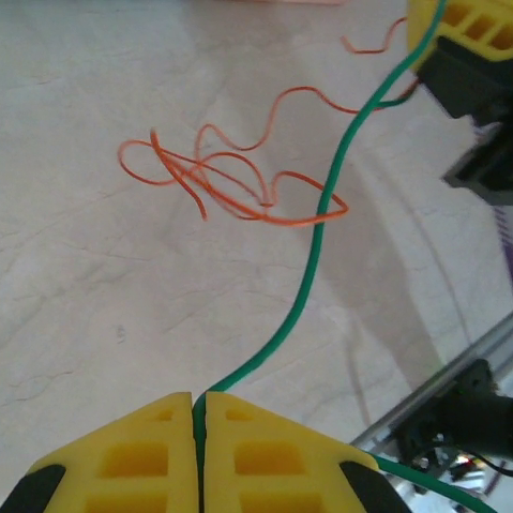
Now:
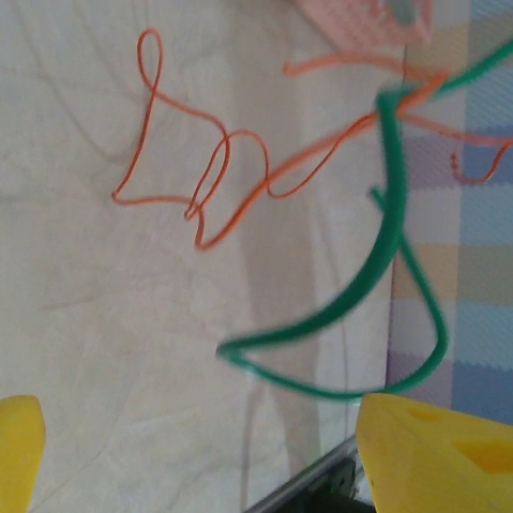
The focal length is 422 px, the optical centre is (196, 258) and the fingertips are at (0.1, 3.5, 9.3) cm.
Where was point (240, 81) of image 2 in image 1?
[247, 102]
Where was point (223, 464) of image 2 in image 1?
[337, 395]
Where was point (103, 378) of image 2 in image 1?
[218, 361]
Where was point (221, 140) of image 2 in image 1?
[241, 162]
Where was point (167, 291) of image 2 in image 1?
[244, 287]
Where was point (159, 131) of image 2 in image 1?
[193, 184]
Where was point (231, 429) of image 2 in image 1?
[336, 367]
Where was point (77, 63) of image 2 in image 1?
[125, 173]
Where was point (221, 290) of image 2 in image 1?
[289, 268]
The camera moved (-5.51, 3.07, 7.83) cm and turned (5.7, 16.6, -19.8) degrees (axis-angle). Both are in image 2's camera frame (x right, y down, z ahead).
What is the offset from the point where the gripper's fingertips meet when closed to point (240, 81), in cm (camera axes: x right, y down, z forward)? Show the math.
In image 1: (247, 102)
Lens distortion: small
Corrected for the turn = (247, 102) rotated by (-5.7, -16.6, 19.8) degrees = (168, 153)
Parallax in x = 168 - 240 = -72 px
Pixels from centre = 168 - 196 = -28 px
Depth = (focal length * move right - pixels from centre * move ahead) / parallax = (422 * (-5.51) - (-28) * 7.83) / (-72) = (-2325.22 - (-219.24)) / (-72) = -2105.98 / (-72) = 29.2 cm
Right of the camera = (x - centre x) * depth / focal length = (240 - 196) * 29.2 / 422 = 3.0 cm
Down from the camera = (y - centre y) * depth / focal length = (81 - 258) * 29.2 / 422 = -12.2 cm
From the fingertips = (right, down, depth) - fingertips = (3.0, -12.2, 29.2) - (0.1, 3.5, 9.3) = (2.9, -15.7, 19.9) cm
Between the fingers? no
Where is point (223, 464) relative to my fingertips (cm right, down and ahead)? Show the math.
In image 1: (337, 395)
Lens distortion: small
Corrected for the turn = (337, 395) rotated by (-5.7, -16.6, 19.8) degrees = (154, 456)
Parallax in x = 154 - 223 = -69 px
Pixels from centre = 154 - 196 = -42 px
Depth = (focal length * move right - pixels from centre * move ahead) / parallax = (422 * (-5.51) - (-42) * 7.83) / (-69) = (-2325.22 - (-328.86)) / (-69) = -1996.36 / (-69) = 28.9 cm
Right of the camera = (x - centre x) * depth / focal length = (223 - 196) * 28.9 / 422 = 1.8 cm
Down from the camera = (y - centre y) * depth / focal length = (464 - 258) * 28.9 / 422 = 14.1 cm
From the fingertips = (right, down, depth) - fingertips = (1.8, 14.1, 28.9) - (0.1, 3.5, 9.3) = (1.7, 10.6, 19.6) cm
Between the fingers? no
